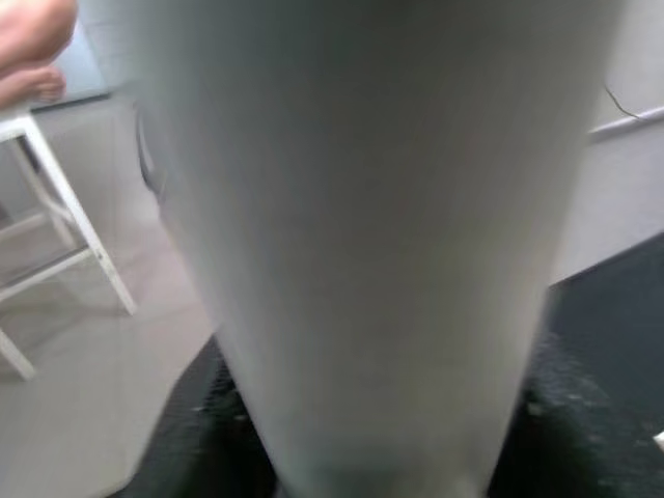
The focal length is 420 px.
viewer distance to pixel 348,57 - 6.9 cm
pixel 323,144 range from camera - 6.6 cm
the leg at 362,239 depth (from camera) - 6.2 cm
estimated depth of pixel 335,93 - 6.9 cm
pixel 457,35 z distance from camera - 6.5 cm
pixel 245,155 depth from viewpoint - 6.6 cm
